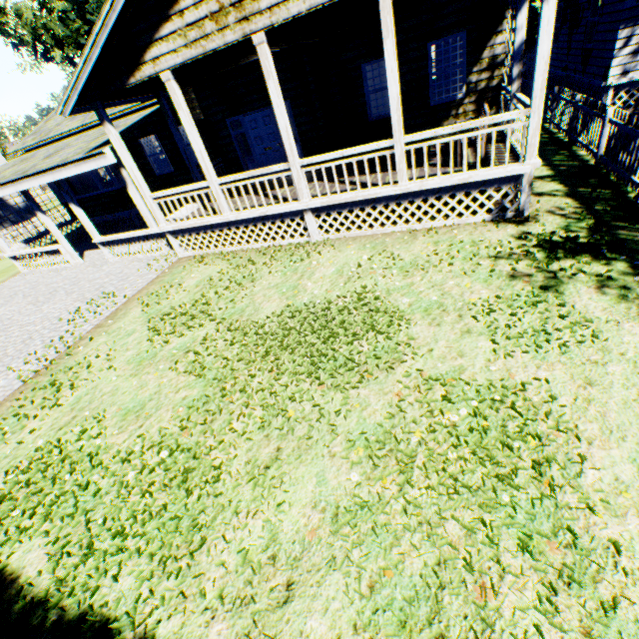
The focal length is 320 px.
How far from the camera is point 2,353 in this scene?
8.30 meters

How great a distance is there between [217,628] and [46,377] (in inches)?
257

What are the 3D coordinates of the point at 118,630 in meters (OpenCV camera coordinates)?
(-1.80, 2.78, 2.85)

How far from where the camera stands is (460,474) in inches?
127

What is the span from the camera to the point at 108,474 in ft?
13.9

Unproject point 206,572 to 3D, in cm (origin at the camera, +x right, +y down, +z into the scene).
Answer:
(-110, 246, 310)

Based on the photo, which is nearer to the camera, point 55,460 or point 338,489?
point 338,489

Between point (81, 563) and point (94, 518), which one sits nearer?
point (81, 563)

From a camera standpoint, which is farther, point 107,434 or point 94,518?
point 107,434

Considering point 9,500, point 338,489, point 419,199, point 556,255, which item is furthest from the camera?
point 419,199

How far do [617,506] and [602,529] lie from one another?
0.26m

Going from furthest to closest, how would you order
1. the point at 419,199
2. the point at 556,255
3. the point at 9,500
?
1. the point at 419,199
2. the point at 556,255
3. the point at 9,500

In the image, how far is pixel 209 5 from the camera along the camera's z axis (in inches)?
248

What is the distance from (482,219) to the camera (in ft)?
24.0

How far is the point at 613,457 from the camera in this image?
300 centimetres

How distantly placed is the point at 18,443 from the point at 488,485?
22.9 feet

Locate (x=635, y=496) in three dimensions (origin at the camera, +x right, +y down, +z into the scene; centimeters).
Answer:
(270, 151, 273)

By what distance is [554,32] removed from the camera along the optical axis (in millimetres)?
15625

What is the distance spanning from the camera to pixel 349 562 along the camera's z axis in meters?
2.87

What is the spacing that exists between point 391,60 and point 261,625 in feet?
27.5

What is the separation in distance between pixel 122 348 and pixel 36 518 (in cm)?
354

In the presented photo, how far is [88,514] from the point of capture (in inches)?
155

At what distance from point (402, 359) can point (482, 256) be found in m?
3.15
